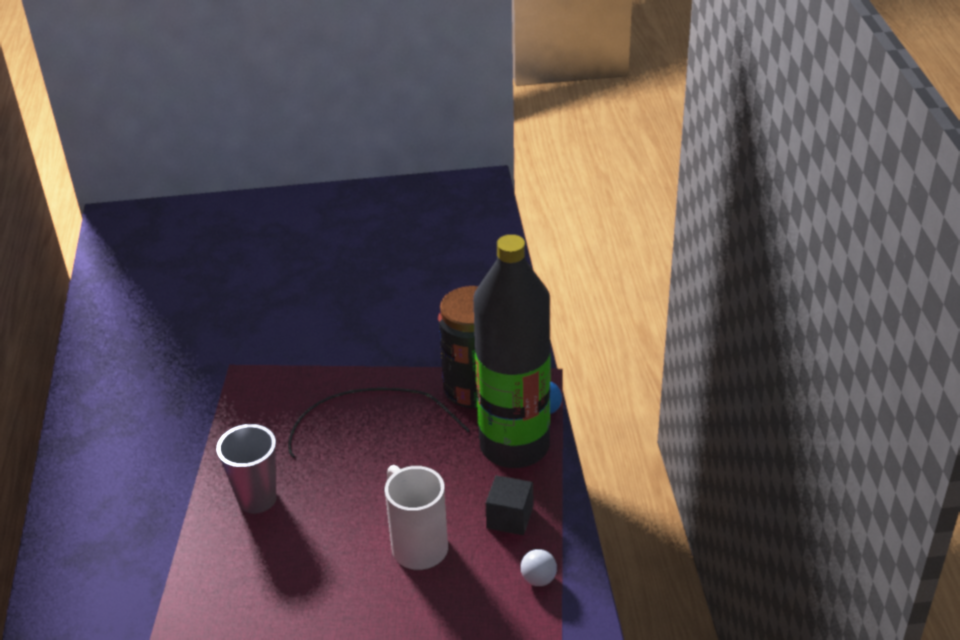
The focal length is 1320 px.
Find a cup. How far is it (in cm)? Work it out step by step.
Position in the image: (251, 477)
Endpoints: (244, 425), (249, 512)
Apparent span = √((249 - 244)² + (512 - 425)²) = 87 px
Physical span ≈ 10.3 cm
Depth = focal length × physical span / apparent span = 1320 × 10.3 / 87 = 156.3 cm
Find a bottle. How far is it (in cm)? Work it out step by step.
Position in the image: (513, 359)
Endpoints: (475, 351), (549, 351)
Apparent span = 549 - 475 = 74 px
Physical span ≈ 8.5 cm
Depth = focal length × physical span / apparent span = 1320 × 8.5 / 74 = 151.6 cm
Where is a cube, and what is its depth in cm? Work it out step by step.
Position in the image: (509, 505)
Endpoints: (504, 531), (514, 479)
Apparent span = √((514 - 504)² + (531 - 479)²) = 53 px
Physical span ≈ 6.1 cm
Depth = focal length × physical span / apparent span = 1320 × 6.1 / 53 = 151.9 cm
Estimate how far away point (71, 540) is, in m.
1.550
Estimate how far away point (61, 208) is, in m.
3.289
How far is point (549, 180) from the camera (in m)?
3.318
